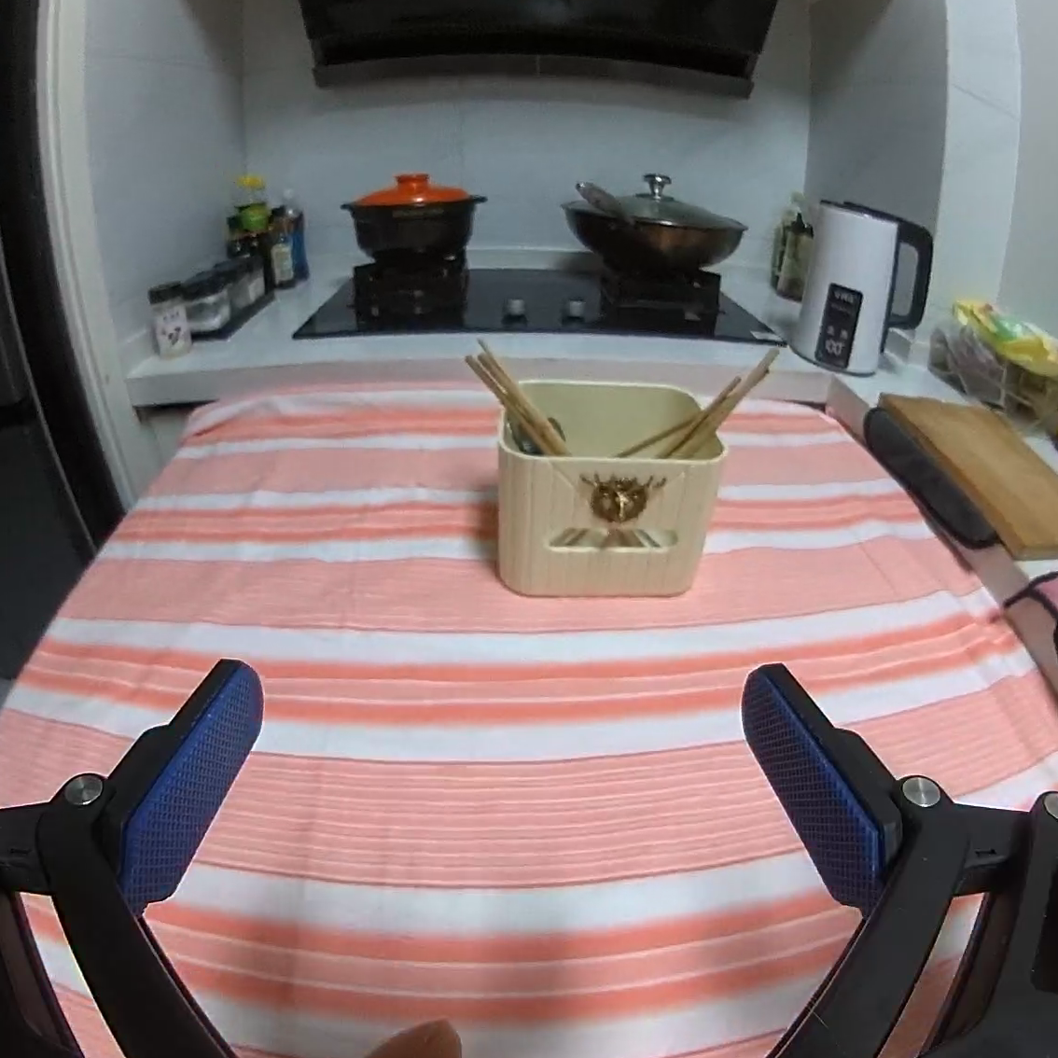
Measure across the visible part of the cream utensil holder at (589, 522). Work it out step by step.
Physical size ≈ 15.4 cm
Opposite edges: (499, 488), (717, 488)
Apparent size = 717 - 499 = 218 px
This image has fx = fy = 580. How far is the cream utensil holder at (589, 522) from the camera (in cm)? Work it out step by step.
Depth = focal length × physical size / apparent size = 580 × 15.4 / 218 = 41.0 cm
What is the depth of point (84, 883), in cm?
4.6
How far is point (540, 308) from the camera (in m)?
0.896
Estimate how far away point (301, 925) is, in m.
0.228
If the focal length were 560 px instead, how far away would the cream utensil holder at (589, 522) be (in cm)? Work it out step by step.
Depth = focal length × physical size / apparent size = 560 × 15.4 / 218 = 39.6 cm
